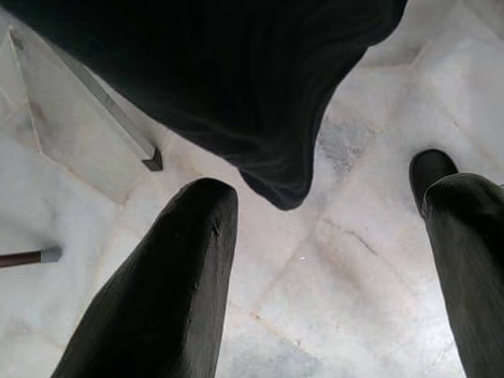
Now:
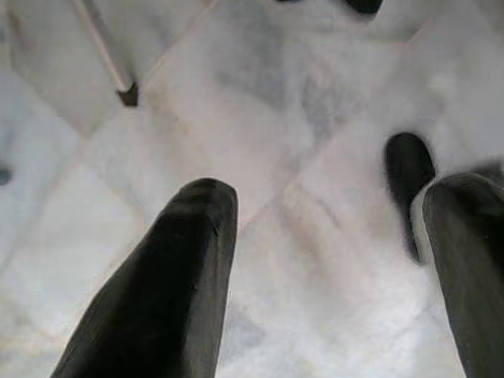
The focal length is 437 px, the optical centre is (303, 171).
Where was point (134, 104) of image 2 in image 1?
[160, 168]
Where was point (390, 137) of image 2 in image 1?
[411, 159]
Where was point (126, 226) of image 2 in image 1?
hidden
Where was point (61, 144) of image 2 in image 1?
[101, 215]
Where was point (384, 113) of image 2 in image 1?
[400, 137]
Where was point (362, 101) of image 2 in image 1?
[377, 129]
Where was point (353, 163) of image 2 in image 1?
[377, 191]
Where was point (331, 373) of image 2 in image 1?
out of view
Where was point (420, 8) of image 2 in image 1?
[419, 27]
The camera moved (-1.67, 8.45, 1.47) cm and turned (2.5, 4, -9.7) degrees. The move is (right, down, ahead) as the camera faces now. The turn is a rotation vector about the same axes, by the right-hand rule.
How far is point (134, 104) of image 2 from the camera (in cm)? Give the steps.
Match in image 1: (160, 168)
Lens distortion: small
Without the rotation = (160, 168) rotated by (-2.5, -4, 9.7) degrees = (127, 160)
Disparity in y = 160 - 104 = 56 px
Pixels from centre = 160 - 171 = -11 px
Depth = (focal length × move down - pixels from centre × move ahead) / disparity = (437 × 8.45 - (-11) × 1.47) / 56 = (3692.65 - (-16.17)) / 56 = 3708.82 / 56 = 66.2 cm
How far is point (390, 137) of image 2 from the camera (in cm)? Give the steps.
Match in image 1: (411, 159)
Lens distortion: small
Without the rotation = (411, 159) rotated by (-2.5, -4, 9.7) degrees = (378, 194)
Disparity in y = 194 - 137 = 57 px
Pixels from centre = 194 - 171 = 23 px
Depth = (focal length × move down - pixels from centre × move ahead) / disparity = (437 × 8.45 - 23 × 1.47) / 57 = (3692.65 - 33.81) / 57 = 3658.84 / 57 = 64.2 cm
